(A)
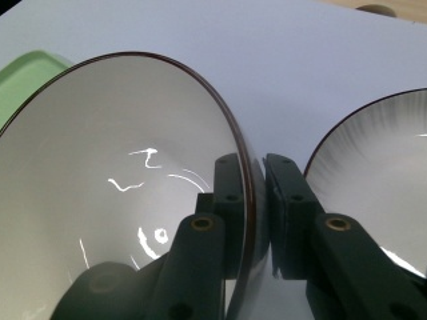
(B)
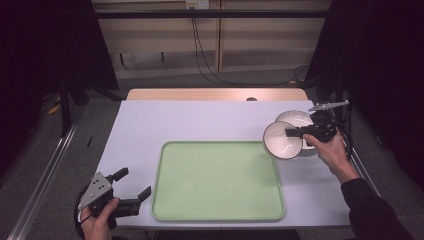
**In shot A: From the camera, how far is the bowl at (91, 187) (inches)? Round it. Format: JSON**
{"answer_in": 6}

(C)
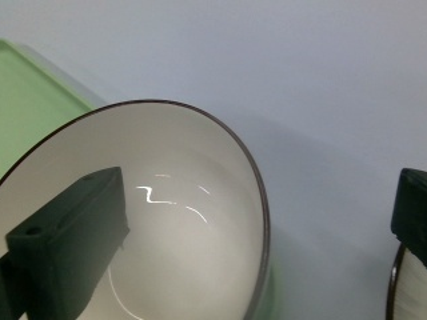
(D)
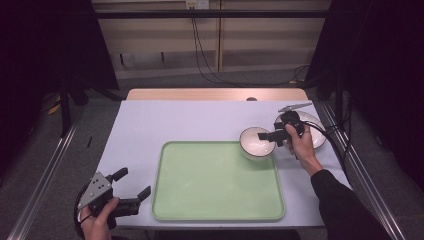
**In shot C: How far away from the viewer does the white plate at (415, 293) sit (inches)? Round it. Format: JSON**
{"answer_in": 4}

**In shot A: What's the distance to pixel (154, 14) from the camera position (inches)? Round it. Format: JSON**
{"answer_in": 15}

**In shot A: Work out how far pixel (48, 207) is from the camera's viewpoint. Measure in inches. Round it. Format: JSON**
{"answer_in": 6}

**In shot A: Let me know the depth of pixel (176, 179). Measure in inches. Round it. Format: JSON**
{"answer_in": 6}

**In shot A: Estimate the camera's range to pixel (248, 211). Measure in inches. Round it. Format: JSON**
{"answer_in": 3}

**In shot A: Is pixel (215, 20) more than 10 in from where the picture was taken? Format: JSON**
{"answer": true}

